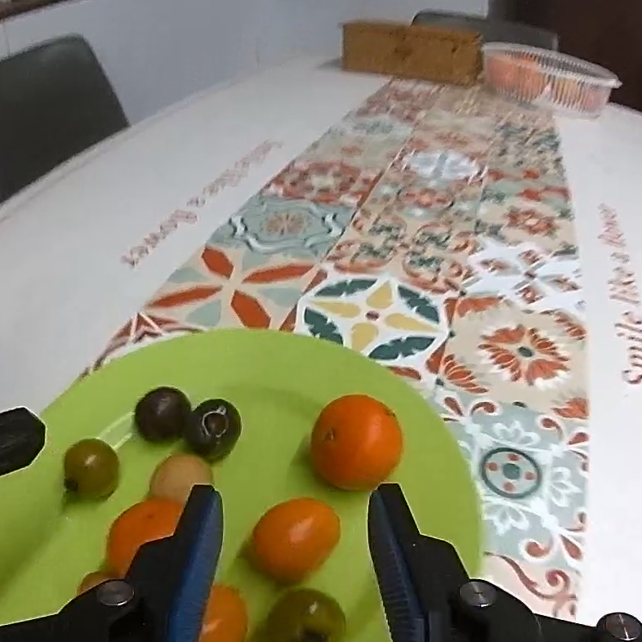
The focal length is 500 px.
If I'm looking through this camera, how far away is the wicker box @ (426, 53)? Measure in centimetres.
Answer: 76.5 centimetres.
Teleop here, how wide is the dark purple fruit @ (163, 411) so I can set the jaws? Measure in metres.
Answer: 0.027 metres.
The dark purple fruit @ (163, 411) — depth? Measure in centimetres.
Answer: 23.5 centimetres.
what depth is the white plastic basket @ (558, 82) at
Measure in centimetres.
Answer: 68.2 centimetres.
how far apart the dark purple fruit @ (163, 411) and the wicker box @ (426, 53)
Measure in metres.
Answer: 0.843 metres.
